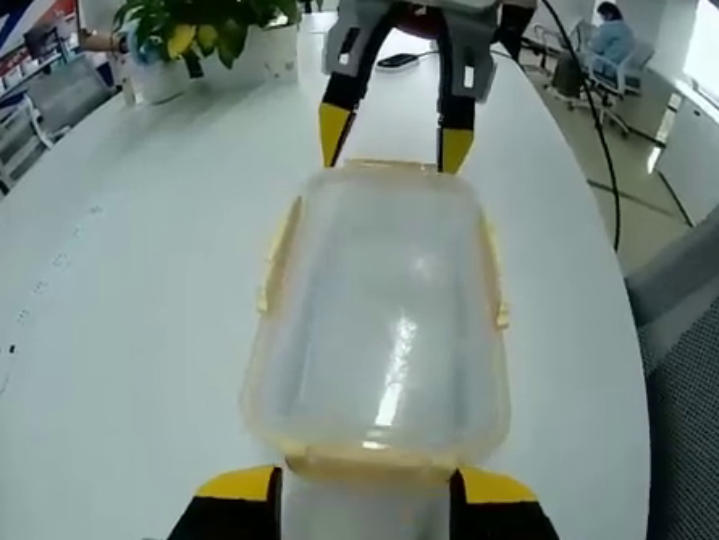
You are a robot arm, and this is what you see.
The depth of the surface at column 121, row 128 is 0.561 metres.
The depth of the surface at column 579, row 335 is 0.214 metres.
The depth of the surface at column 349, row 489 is 0.159 metres.
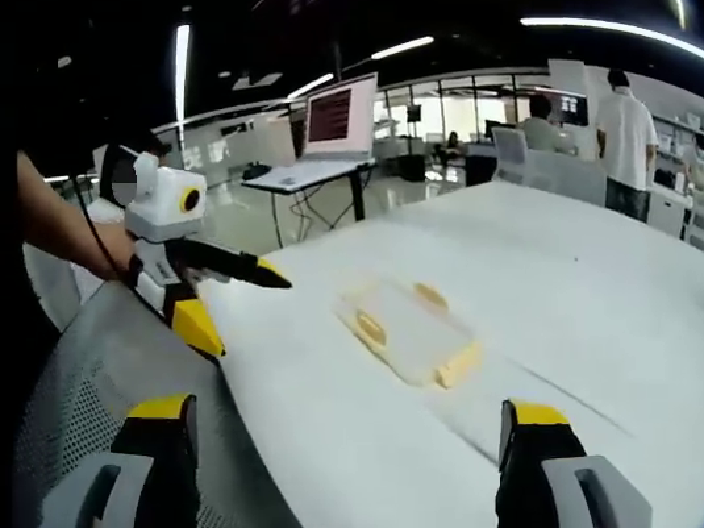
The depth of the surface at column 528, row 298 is 0.351 metres.
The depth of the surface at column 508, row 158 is 2.207 metres.
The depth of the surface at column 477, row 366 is 0.263 metres.
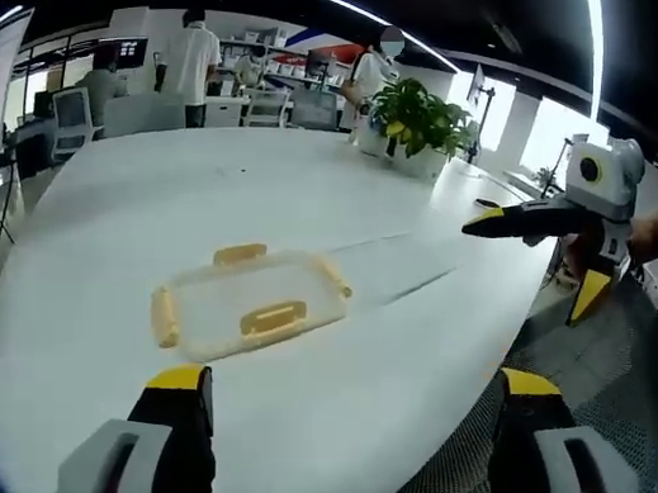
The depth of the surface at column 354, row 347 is 0.238 metres.
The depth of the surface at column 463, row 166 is 1.505 metres.
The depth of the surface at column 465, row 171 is 1.350 metres.
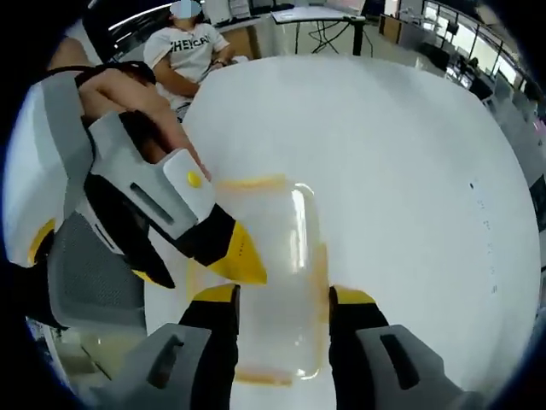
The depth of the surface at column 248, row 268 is 0.087 metres.
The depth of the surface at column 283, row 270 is 0.201 metres.
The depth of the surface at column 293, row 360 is 0.155 metres.
